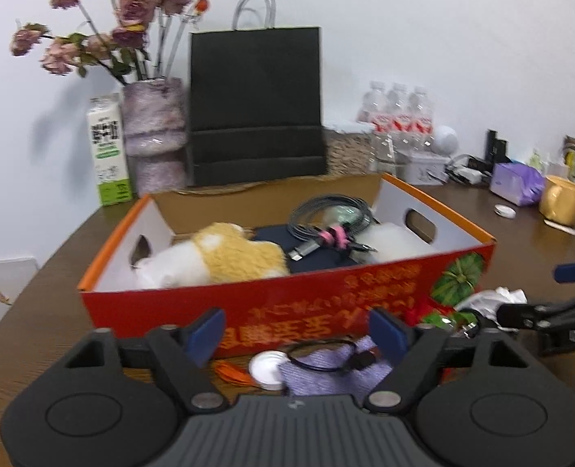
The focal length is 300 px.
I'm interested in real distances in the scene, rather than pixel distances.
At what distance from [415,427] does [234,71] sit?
58.1 cm

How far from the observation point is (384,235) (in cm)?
29.5

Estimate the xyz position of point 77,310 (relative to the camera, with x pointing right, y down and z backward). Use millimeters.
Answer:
(-221, 79, -256)

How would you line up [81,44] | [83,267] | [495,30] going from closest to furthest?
1. [83,267]
2. [81,44]
3. [495,30]

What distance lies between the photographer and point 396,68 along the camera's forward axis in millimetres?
632

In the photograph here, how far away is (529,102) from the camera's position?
705 millimetres

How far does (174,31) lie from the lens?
525mm

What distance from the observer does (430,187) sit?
0.597 metres

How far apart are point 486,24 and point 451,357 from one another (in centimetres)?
98.5

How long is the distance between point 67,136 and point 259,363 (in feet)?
2.377

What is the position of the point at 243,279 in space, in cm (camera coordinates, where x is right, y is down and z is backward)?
(-3.5, 3.7, -23.9)

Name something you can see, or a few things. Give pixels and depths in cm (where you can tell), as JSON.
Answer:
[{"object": "lilac woven fabric pouch", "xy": [316, 382], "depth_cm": 17.0}, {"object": "white round plastic lid", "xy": [268, 369], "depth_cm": 18.7}, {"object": "thin black cord", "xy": [319, 355]}]

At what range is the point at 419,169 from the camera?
60.8 centimetres

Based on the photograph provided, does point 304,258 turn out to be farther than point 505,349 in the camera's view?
Yes

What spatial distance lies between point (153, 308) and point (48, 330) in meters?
0.170

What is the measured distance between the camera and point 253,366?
19.1 centimetres

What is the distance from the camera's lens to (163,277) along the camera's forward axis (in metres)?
0.226

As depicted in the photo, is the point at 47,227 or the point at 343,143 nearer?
the point at 343,143
